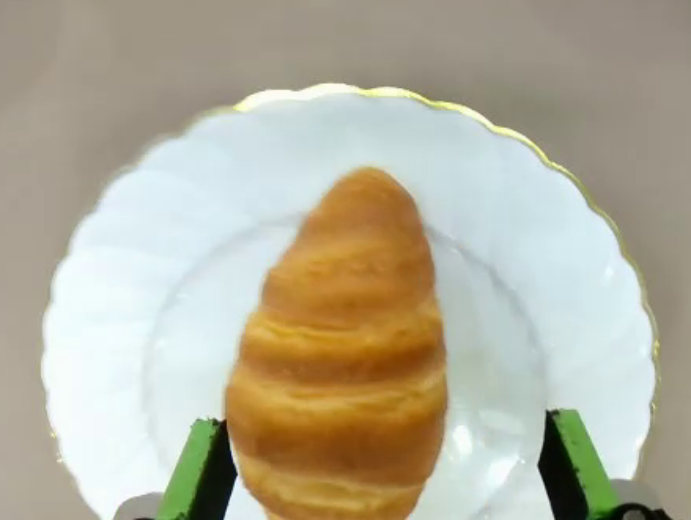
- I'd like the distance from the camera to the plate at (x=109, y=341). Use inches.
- around 7.5in
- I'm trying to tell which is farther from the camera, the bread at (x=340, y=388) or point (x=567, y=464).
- the bread at (x=340, y=388)
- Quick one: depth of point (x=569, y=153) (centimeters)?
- around 17.5cm
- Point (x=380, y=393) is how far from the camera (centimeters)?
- around 15.1cm
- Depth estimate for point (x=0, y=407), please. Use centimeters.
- around 21.2cm
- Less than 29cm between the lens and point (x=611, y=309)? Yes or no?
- yes
